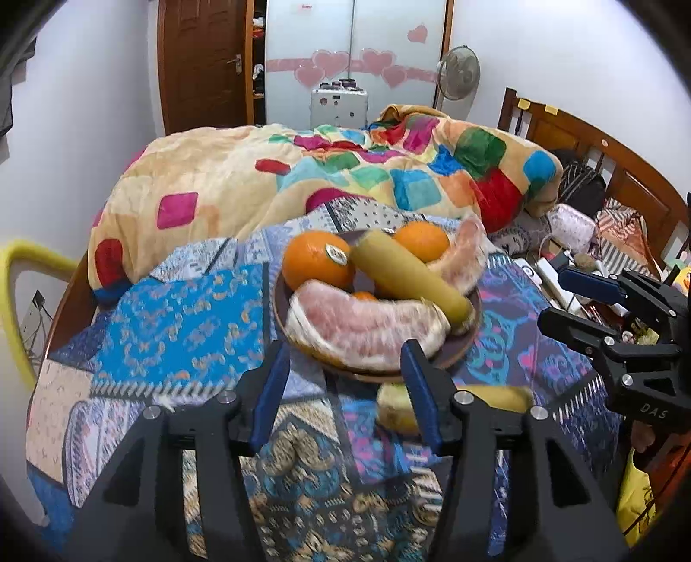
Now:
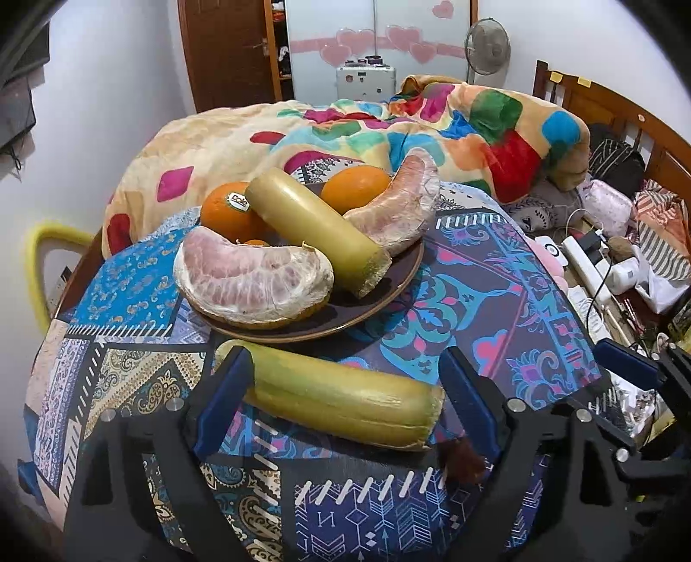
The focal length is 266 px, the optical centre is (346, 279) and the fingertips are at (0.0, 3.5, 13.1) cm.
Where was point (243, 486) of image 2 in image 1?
[411, 496]
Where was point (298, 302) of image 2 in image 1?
[431, 346]
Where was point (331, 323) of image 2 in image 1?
[444, 357]
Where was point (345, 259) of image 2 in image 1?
[449, 309]
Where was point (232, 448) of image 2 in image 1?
[391, 471]
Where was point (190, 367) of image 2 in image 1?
[318, 417]
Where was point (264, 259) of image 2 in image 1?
[396, 314]
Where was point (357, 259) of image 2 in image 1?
[457, 309]
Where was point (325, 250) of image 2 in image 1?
[437, 303]
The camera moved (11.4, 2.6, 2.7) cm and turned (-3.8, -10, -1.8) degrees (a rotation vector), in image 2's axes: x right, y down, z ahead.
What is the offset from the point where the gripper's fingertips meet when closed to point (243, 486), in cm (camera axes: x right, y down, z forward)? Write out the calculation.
Same point in image 1: (411, 496)
Lens distortion: too large to triangulate
Depth by eye ~ 9.9 cm
Right of the camera ~ -5.4 cm
Down from the camera ~ 10.9 cm
From the fingertips = (right, down, depth) - fingertips = (-5.4, 10.9, 9.9) - (0.0, 3.5, 13.1) = (-5.4, 7.4, -3.2) cm
If I closed now, would that point be between the fingertips? no
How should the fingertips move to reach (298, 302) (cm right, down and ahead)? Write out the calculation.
Same point in image 1: (431, 346)
Lens distortion: small
Without the rotation = (431, 346) rotated by (3.8, 10, 1.8) degrees = (482, 335)
Parallax in x = 482 - 298 = 184 px
Pixels from centre = 482 - 346 = 136 px
Depth = (focal length * move right - pixels from centre * move ahead) / parallax = (266 * 11.4 - 136 * 2.7) / 184 = (3032.4 - 367.2) / 184 = 2665.2 / 184 = 14.5 cm
Right of the camera = (x - centre x) * depth / focal length = (298 - 346) * 14.5 / 266 = -2.6 cm
Down from the camera = (y - centre y) * depth / focal length = (302 - 279) * 14.5 / 266 = 1.3 cm
From the fingertips = (right, down, depth) - fingertips = (-2.6, 1.3, 14.5) - (0.0, 3.5, 13.1) = (-2.6, -2.2, 1.4) cm
If I closed now, would that point be between the fingertips? no
